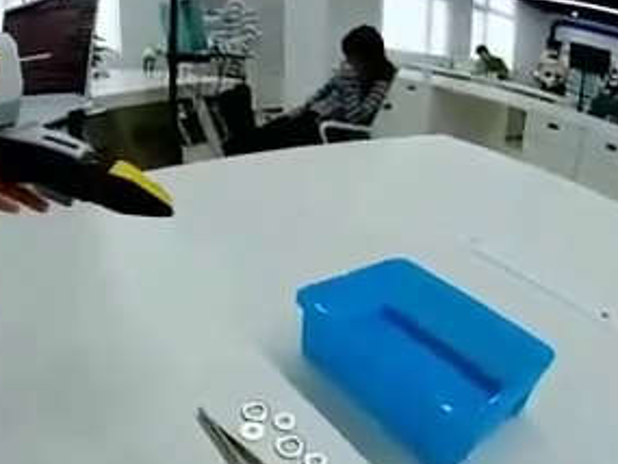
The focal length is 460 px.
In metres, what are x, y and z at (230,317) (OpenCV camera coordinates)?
(-0.068, 0.074, 0.390)

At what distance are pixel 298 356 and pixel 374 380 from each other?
0.080m

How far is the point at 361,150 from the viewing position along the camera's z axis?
0.992 metres

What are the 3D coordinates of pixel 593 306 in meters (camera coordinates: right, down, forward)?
(0.332, 0.073, 0.454)

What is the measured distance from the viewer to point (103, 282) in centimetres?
42.7

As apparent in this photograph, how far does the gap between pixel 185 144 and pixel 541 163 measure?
6.775 feet

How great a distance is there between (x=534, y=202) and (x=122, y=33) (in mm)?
4214

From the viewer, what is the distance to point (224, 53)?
6.062ft

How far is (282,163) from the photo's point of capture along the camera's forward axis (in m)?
0.850

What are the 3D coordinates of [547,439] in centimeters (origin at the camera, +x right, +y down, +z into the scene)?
(17.9, 14.1, 27.7)

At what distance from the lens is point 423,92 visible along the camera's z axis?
10.190 feet

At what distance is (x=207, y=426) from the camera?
27.4cm

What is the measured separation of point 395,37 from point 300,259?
5316 millimetres

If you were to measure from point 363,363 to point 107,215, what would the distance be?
0.443 metres

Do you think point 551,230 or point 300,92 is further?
point 300,92

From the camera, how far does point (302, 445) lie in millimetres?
265

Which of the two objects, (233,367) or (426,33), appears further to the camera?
(426,33)

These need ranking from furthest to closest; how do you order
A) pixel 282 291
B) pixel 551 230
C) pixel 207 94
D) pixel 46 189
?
pixel 207 94 > pixel 551 230 > pixel 282 291 > pixel 46 189

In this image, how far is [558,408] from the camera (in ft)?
1.004

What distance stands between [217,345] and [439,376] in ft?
0.582

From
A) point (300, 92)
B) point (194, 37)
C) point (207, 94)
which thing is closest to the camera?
point (194, 37)

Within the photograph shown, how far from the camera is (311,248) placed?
52.8 cm

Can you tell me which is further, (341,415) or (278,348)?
(278,348)
